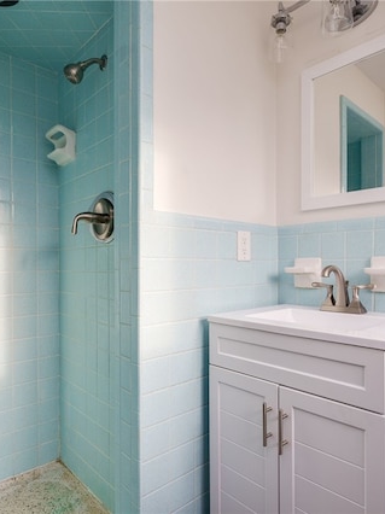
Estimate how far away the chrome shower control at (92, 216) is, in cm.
148.2
